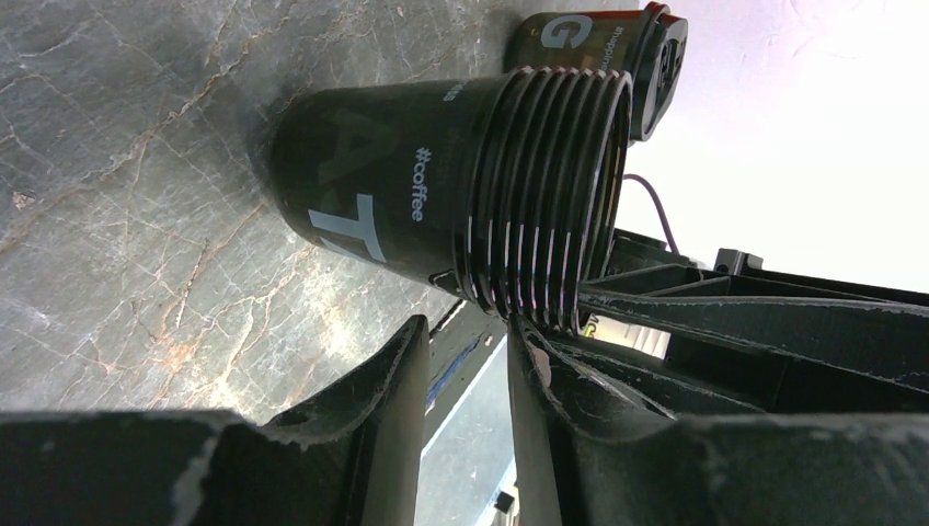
Input: Would you say the black cup at (446,178) is less than 8.4 cm from the gripper's fingertips?
[1] Yes [2] No
Output: [1]
